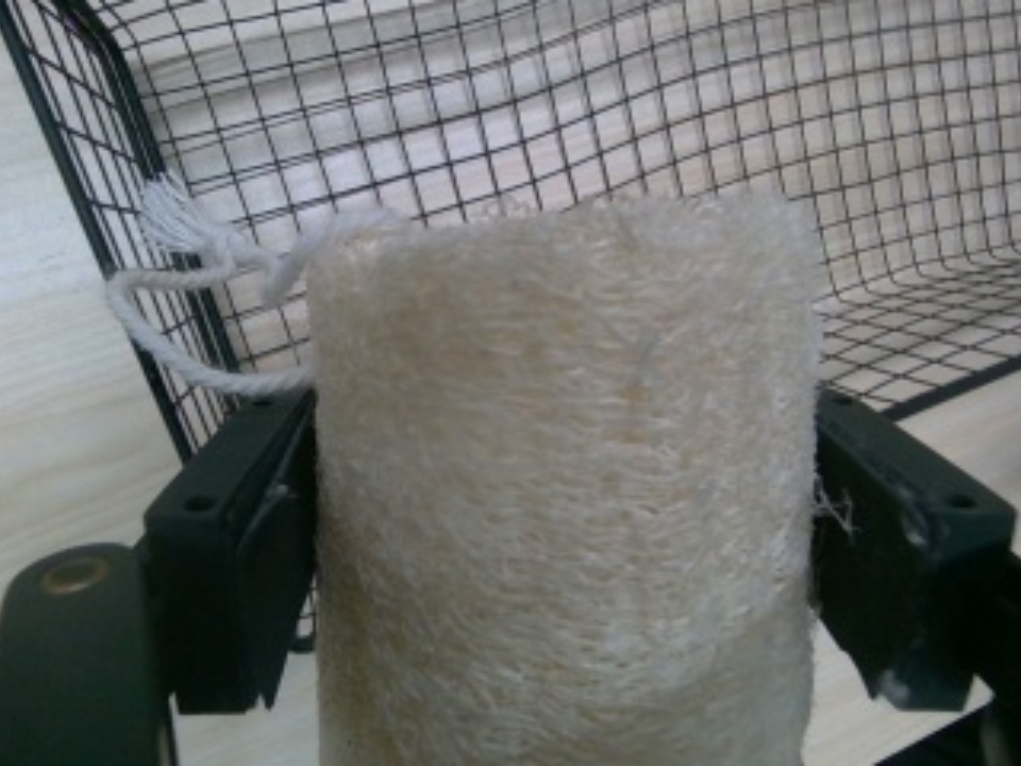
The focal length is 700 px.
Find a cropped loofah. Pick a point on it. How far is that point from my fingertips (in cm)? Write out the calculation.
Where the fingertips would meet: pixel (538, 429), depth ≈ 11.4 cm
Cropped loofah: pixel (566, 480), depth ≈ 6.6 cm
Ahead = object depth − fingertip depth = 6.6 − 11.4 = -4.8 cm
Right of the fingertips ≈ -0.1 cm
Down from the fingertips ≈ 0.2 cm
Total distance = √(ahead² + right² + down²) = √((-4.8)² + (-0.1)² + 0.2²) = 4.8 cm
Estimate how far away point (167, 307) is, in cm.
19.9
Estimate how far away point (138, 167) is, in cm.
19.1
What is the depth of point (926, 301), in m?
0.28
